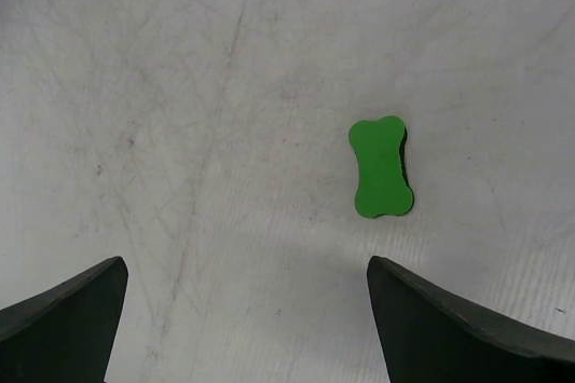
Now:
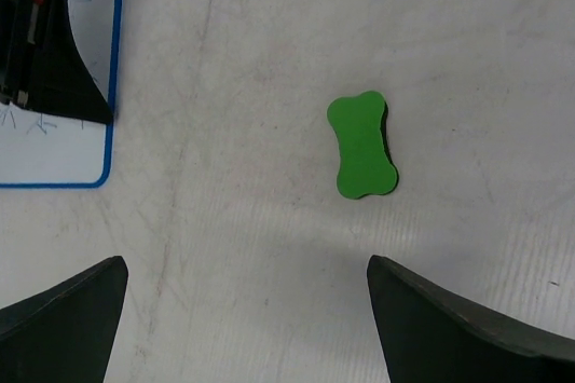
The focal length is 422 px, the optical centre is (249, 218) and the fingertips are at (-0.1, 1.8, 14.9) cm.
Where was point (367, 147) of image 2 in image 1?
[385, 169]
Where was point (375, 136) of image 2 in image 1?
[394, 159]
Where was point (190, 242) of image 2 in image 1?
[207, 249]
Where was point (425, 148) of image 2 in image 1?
[441, 173]
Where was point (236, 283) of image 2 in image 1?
[251, 292]
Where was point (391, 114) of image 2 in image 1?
[410, 139]
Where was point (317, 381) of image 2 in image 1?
out of view
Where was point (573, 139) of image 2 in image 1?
out of view
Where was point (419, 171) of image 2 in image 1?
[434, 195]
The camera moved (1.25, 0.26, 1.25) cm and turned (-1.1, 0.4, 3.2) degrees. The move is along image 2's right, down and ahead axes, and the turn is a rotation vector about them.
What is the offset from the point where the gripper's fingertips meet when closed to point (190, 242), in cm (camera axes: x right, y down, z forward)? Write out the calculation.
Match in image 1: (207, 249)
Lens distortion: small
With the camera's turn undone = (207, 249) rotated by (1.1, -0.4, -3.2) degrees = (206, 243)
Disparity in x = 206 - 190 = 16 px
Pixels from centre = 206 - 249 = -43 px
Depth = (focal length * move right - pixels from centre * move ahead) / disparity = (422 * 1.25 - (-43) * 1.25) / 16 = (527.5 - (-53.75)) / 16 = 581.25 / 16 = 36.3 cm
Right of the camera = (x - centre x) * depth / focal length = (190 - 249) * 36.3 / 422 = -5.1 cm
Down from the camera = (y - centre y) * depth / focal length = (242 - 218) * 36.3 / 422 = 2.1 cm
Offset = (right, down, depth) - fingertips = (-5.1, 2.1, 36.3) - (-0.1, 1.8, 14.9) = (-5.0, 0.3, 21.4) cm
If I closed now, would that point be between the fingertips? no
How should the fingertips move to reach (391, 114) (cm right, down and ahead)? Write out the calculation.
Match in image 1: (410, 139)
Lens distortion: small, but the shift is too small to rely on once the turn is undone
Estimated depth ≈ 29.5 cm
Right of the camera = (x - centre x) * depth / focal length = (391 - 249) * 29.5 / 422 = 9.9 cm
Down from the camera = (y - centre y) * depth / focal length = (114 - 218) * 29.5 / 422 = -7.3 cm
Offset = (right, down, depth) - fingertips = (9.9, -7.3, 29.5) - (-0.1, 1.8, 14.9) = (10.0, -9.1, 14.6) cm
If I closed now, would that point be between the fingertips? no
